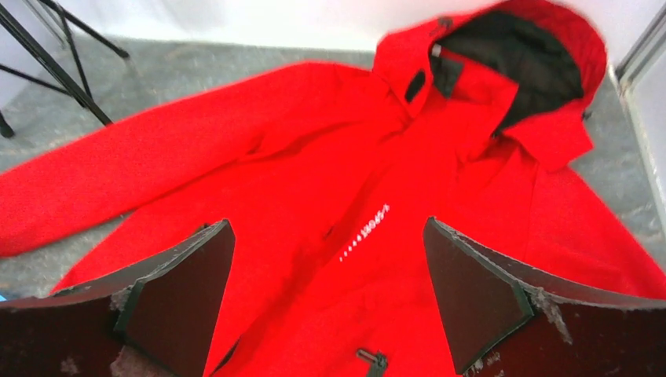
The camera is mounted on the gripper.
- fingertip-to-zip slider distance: 10.0 inches
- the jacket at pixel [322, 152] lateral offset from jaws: Left by 0.5 inches
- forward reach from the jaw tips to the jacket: 10.6 inches
